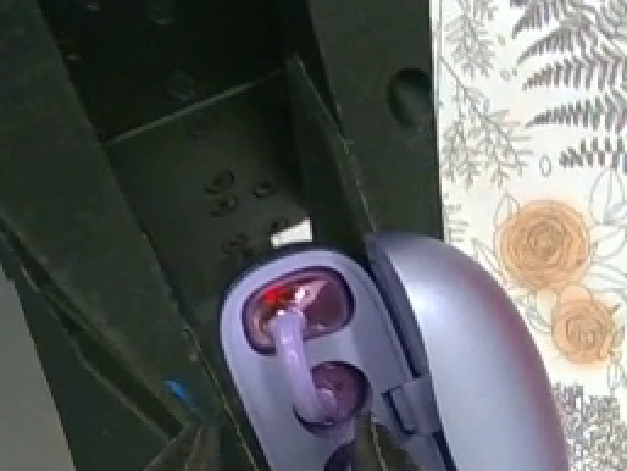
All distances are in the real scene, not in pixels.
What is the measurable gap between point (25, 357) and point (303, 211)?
1.035 ft

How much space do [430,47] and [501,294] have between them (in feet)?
0.13

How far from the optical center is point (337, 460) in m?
0.15

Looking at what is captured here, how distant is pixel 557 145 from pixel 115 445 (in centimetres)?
25.0

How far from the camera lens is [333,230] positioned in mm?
183

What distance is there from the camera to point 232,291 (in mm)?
152

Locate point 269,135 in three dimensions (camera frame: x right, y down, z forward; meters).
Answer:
(-0.009, -0.019, 0.188)

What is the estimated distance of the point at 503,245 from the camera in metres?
0.43

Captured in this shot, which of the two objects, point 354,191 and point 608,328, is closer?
point 354,191

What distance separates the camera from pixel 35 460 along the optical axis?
46.9cm

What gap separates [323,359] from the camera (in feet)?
0.50

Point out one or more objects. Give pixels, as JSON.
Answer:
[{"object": "case", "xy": [354, 433]}]

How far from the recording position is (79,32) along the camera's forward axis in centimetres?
15.1

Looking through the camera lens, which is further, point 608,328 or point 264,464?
point 608,328

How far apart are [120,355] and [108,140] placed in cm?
4.0

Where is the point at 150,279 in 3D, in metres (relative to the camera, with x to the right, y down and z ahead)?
(-0.026, 0.007, 0.150)

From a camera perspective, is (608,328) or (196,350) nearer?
(196,350)

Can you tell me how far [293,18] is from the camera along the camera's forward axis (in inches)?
6.08
